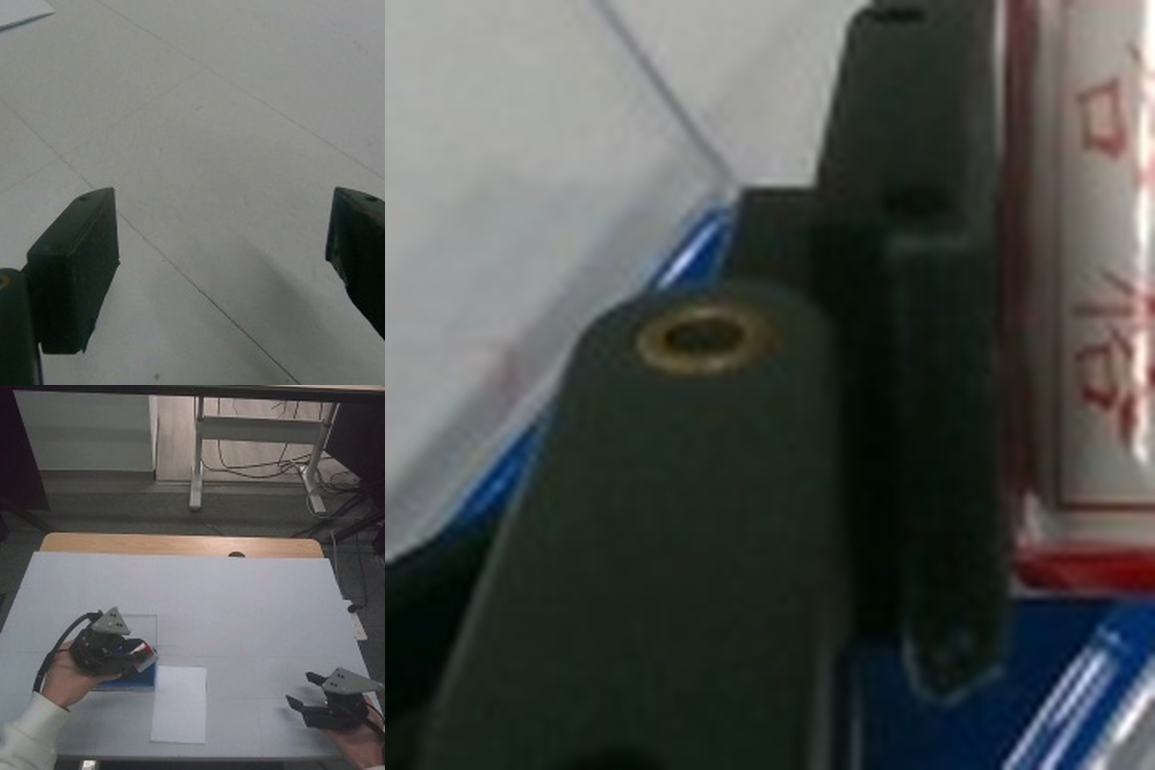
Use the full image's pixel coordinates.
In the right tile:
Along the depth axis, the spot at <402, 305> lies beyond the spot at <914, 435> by 15.0 centimetres.
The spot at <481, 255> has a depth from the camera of 23.8 centimetres.
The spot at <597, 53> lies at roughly 24.6 centimetres from the camera.
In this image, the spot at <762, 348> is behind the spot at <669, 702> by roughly 2.0 centimetres.
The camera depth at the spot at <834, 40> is 24.3 centimetres.
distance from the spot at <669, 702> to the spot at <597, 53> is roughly 19.8 centimetres
